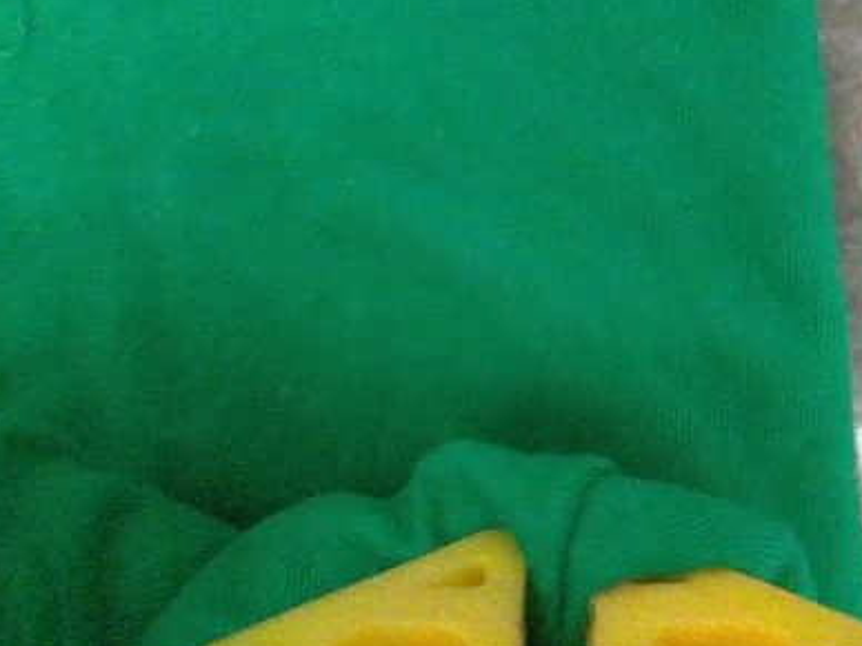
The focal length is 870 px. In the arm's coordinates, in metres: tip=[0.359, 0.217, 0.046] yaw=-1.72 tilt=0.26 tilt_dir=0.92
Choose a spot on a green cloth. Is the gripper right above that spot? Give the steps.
Green cloth: pixel (332, 87)
Going straight down, the gripper lands at: (563, 567)
Error right in the image ≈ -0.031 m
Error up in the image ≈ 0.048 m
Image right, in the arm's axes = (cos(yaw), sin(yaw)) = (cos(-1.72), sin(-1.72)) = (-0.149, -0.989)
Image up, in the arm's axes = (-sin(yaw), cos(yaw)) = (0.989, -0.149)
Move = error right * image right + error up * image up = -0.031 * (-0.149, -0.989) + 0.048 * (0.989, -0.149) = (0.052, 0.024) m
Goal = tip + move = (0.359, 0.217) + (0.052, 0.024) = (0.411, 0.241) m
Length of the move = sqrt(0.052^2 + 0.024^2) = 0.057 m
Lined up (within 0.02 m)? 0.057 >= 0.02, so no
